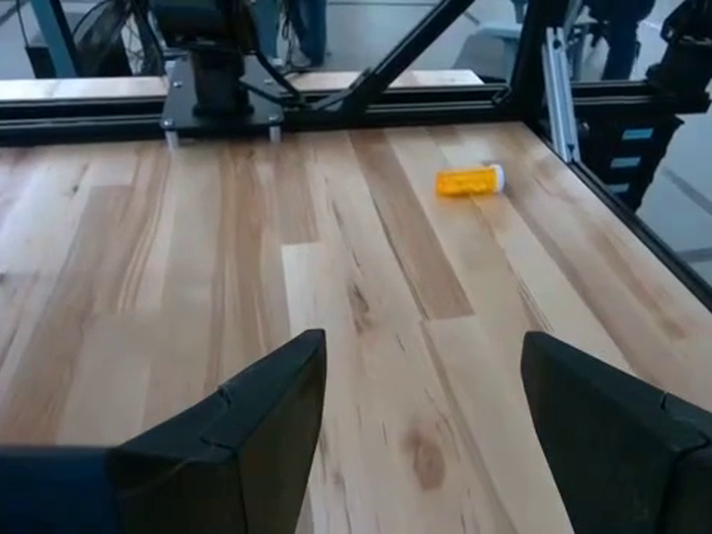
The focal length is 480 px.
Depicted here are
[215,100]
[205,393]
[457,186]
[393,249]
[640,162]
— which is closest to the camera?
[205,393]

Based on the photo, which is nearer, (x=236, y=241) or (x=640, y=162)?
(x=236, y=241)

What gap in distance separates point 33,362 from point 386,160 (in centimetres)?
35.0

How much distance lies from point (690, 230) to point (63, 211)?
2.086m

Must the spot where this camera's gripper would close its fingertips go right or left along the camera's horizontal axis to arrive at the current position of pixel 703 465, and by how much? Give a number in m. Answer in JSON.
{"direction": "right", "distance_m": 0.023}

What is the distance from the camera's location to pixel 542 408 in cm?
9.3

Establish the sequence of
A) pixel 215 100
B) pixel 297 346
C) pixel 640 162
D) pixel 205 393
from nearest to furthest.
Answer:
1. pixel 297 346
2. pixel 205 393
3. pixel 215 100
4. pixel 640 162

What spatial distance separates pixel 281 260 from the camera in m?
0.385

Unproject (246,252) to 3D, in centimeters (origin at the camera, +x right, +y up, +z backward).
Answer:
(-8.6, 1.1, -39.1)

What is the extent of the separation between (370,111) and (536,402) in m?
0.510

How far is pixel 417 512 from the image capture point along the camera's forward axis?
238 millimetres

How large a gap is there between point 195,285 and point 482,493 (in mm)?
241

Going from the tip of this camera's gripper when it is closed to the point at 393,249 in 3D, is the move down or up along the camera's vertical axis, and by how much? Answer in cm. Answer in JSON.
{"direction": "up", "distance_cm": 3.4}

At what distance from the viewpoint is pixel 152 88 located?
0.617 meters

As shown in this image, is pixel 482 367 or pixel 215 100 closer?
pixel 482 367

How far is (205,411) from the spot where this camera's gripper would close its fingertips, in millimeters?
56

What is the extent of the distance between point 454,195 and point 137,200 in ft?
0.955

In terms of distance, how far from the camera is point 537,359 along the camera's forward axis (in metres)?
0.095

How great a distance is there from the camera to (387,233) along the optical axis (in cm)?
41.3

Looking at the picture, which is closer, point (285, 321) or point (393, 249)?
point (285, 321)

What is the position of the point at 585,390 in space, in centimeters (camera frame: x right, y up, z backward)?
(3.8, -2.1, -7.7)

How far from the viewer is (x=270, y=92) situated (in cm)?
55.2

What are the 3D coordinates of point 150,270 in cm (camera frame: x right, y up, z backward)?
(-15.4, -0.3, -37.4)

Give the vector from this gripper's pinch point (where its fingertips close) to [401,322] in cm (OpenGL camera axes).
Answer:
(1.4, -1.9, -22.8)

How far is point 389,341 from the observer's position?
32.3 centimetres

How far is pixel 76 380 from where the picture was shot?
0.298m

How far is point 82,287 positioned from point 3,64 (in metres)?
3.319
